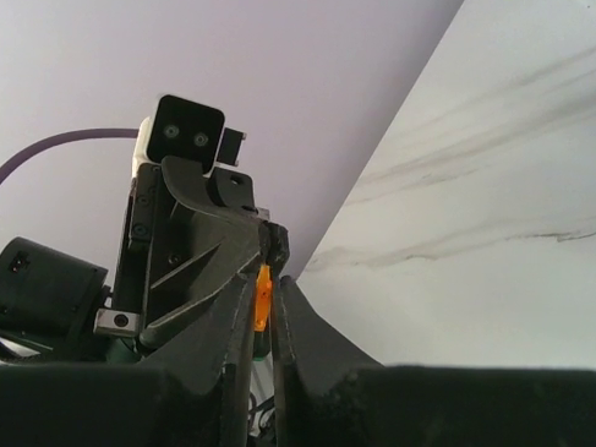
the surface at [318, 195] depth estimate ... 768 millimeters
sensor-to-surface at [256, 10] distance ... 655 millimeters
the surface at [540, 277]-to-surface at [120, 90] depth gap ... 262 millimeters
